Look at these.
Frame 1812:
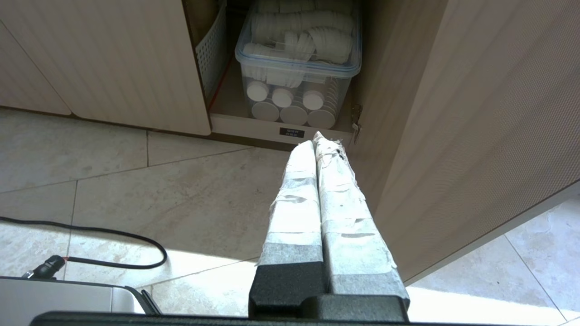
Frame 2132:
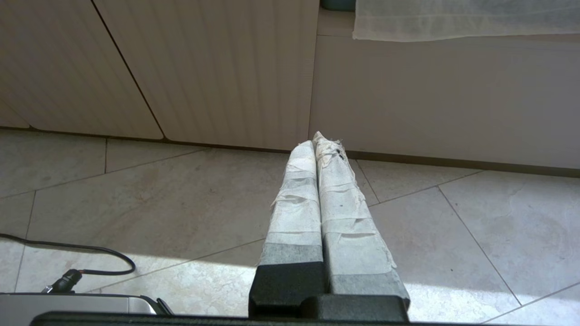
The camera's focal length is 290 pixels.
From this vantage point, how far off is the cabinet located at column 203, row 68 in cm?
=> 64.3
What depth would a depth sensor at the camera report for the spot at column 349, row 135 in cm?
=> 81.1
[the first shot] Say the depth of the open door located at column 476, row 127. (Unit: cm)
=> 31.1
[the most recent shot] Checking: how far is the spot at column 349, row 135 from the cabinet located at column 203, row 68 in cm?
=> 41.5
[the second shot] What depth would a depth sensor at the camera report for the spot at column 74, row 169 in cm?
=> 87.2
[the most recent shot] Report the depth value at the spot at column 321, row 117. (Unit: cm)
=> 76.0
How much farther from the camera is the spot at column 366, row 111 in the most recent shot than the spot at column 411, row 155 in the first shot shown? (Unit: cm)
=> 27.7
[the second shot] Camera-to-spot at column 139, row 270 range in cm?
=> 70.2
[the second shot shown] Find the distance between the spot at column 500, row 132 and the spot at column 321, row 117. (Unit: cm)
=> 46.4
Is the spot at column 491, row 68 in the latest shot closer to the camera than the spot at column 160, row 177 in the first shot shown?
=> Yep.
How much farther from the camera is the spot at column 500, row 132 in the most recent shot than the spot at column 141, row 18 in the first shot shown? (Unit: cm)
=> 15.5
